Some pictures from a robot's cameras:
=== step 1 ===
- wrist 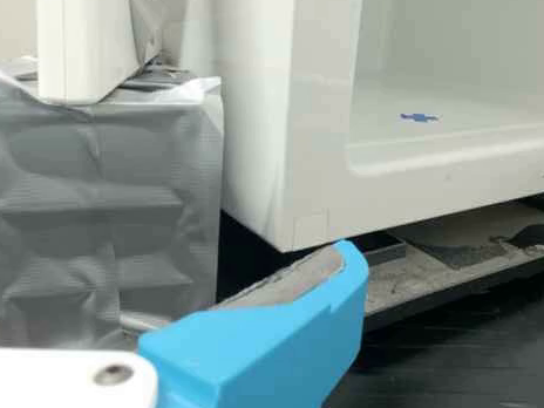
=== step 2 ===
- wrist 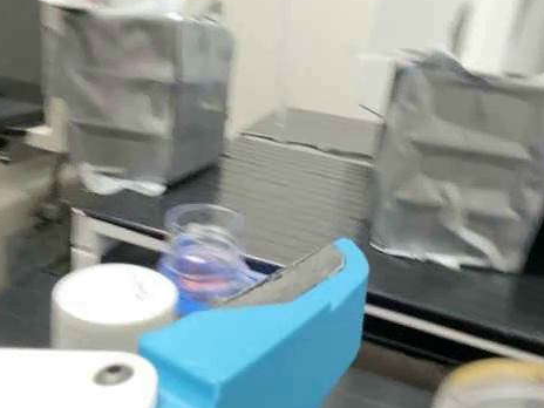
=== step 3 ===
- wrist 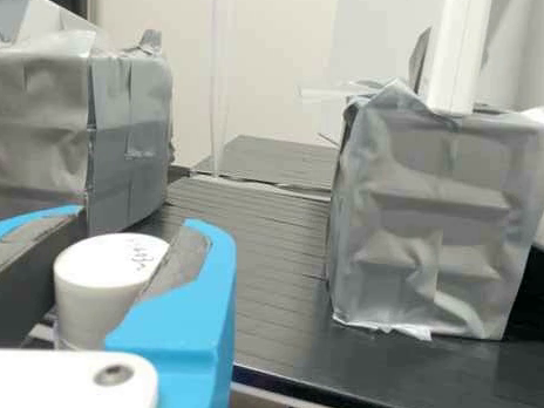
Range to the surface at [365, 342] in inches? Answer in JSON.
{"value_in": 9.8}

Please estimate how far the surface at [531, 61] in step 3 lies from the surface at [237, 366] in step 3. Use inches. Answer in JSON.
{"value_in": 9.0}

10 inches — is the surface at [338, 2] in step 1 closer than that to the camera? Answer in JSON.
{"value": true}

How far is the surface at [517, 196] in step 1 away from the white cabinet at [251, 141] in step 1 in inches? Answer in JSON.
{"value_in": 6.7}

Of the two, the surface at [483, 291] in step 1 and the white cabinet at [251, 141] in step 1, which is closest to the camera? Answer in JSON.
{"value": "white cabinet at [251, 141] in step 1"}

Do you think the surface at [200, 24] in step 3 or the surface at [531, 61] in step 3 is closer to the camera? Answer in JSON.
{"value": "surface at [531, 61] in step 3"}

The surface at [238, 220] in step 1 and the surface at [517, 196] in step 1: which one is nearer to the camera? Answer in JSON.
{"value": "surface at [238, 220] in step 1"}

